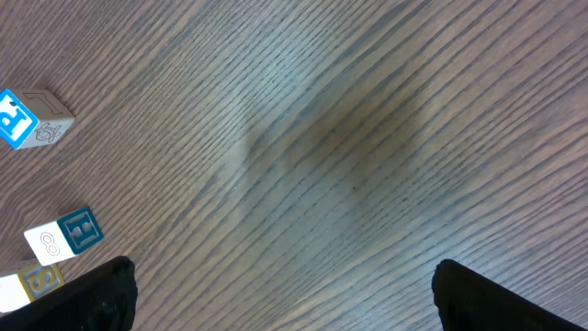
Question: Fingertips to the blue-faced cube at (38, 119), what's the distance, in inches? Reply in plain English.
Answer: The separation between the fingertips and the blue-faced cube at (38, 119) measures 8.5 in.

Question: Quick one: lateral offset from the jaws to the wooden cube at (29, 279), in inches? Reply in plain English.
Answer: Taken left-right from the claw, the wooden cube at (29, 279) is located 8.3 in left.

Question: Guess how far the wooden cube at (29, 279) is from the lens. (Unit: inches) Reply in plain English.
Answer: In camera coordinates, the wooden cube at (29, 279) has a depth of 9.4 in.

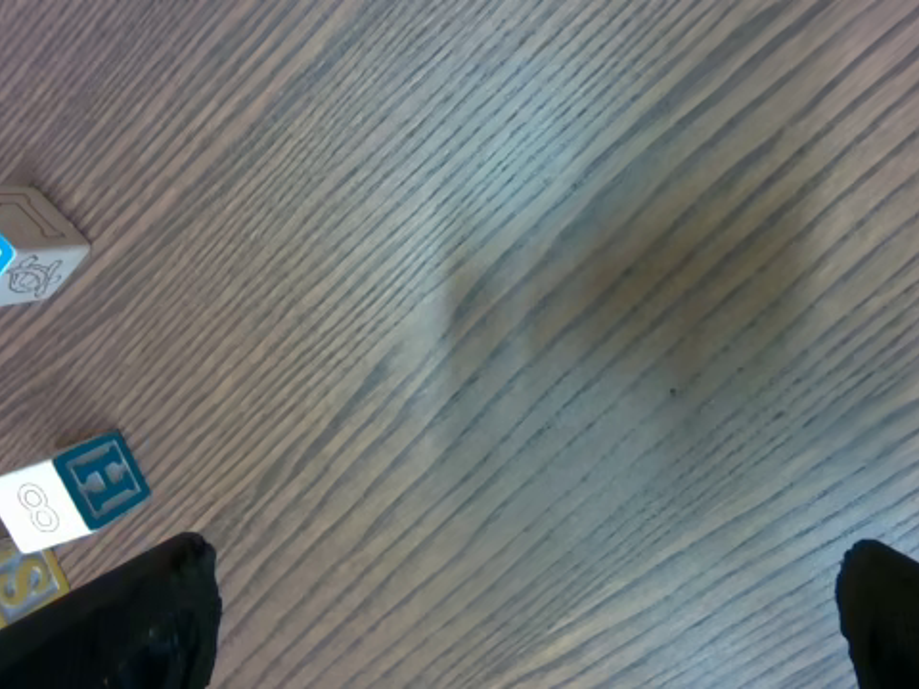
Question: Fingertips to the blue-faced cube at (69, 494), what's the distance, in inches? Reply in plain English.
Answer: The separation between the fingertips and the blue-faced cube at (69, 494) measures 8.3 in.

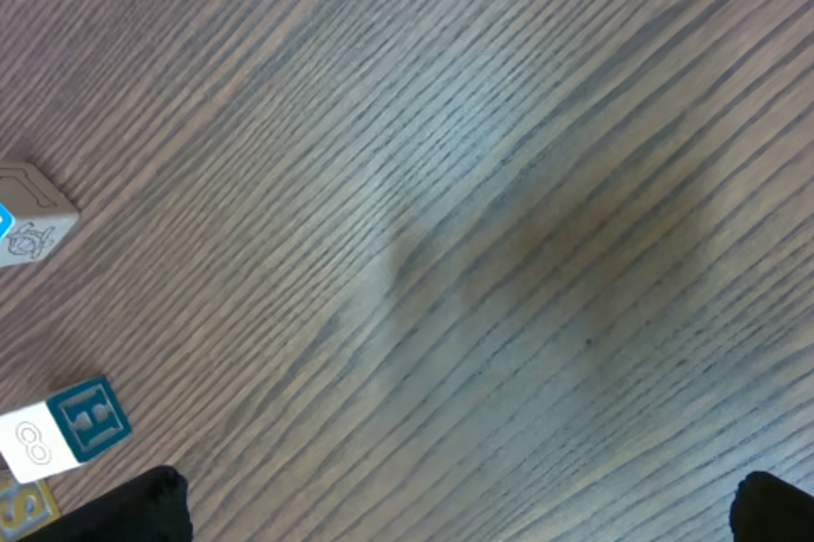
Question: Fingertips to the blue-faced cube at (10, 215), what's the distance, in inches? Reply in plain English.
Answer: The separation between the fingertips and the blue-faced cube at (10, 215) measures 8.5 in.

